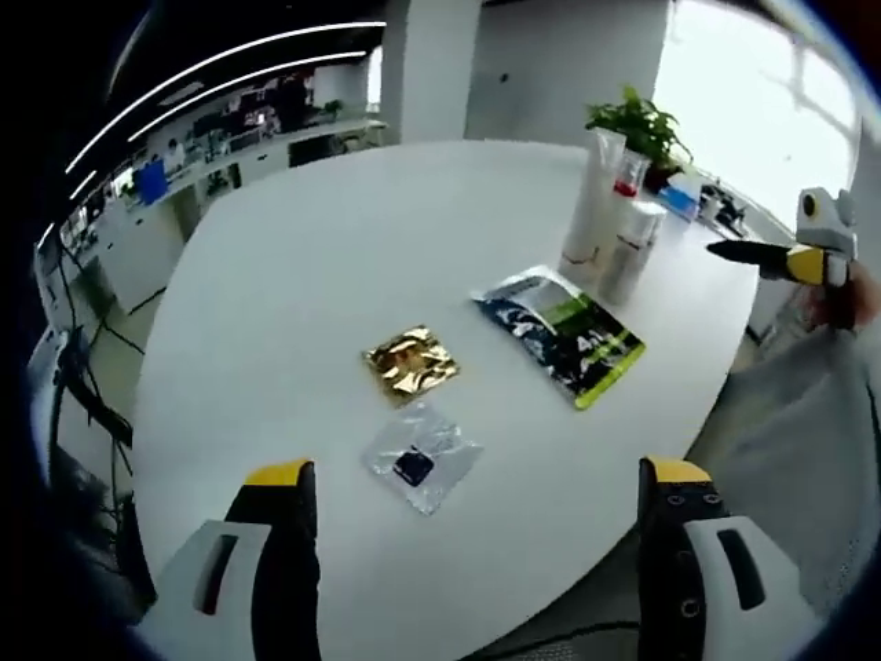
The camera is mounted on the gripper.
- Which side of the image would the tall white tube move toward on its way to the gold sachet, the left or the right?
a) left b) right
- a
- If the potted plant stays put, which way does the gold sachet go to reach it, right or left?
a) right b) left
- a
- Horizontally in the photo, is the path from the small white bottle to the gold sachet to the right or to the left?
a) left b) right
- a
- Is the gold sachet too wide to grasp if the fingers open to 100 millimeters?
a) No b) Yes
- a
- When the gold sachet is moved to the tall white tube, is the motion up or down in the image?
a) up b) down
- a
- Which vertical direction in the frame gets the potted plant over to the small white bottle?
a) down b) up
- a
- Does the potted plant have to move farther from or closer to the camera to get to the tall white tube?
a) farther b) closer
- b
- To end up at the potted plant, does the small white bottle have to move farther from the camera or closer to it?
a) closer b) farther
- b
